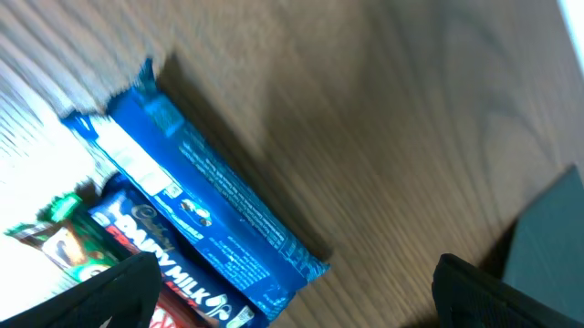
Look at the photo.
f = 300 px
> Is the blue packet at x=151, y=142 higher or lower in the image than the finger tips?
Higher.
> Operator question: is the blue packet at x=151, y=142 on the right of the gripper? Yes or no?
No.
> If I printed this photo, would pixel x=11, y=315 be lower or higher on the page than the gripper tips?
Lower.
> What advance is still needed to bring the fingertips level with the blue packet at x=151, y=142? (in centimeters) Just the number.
6.1
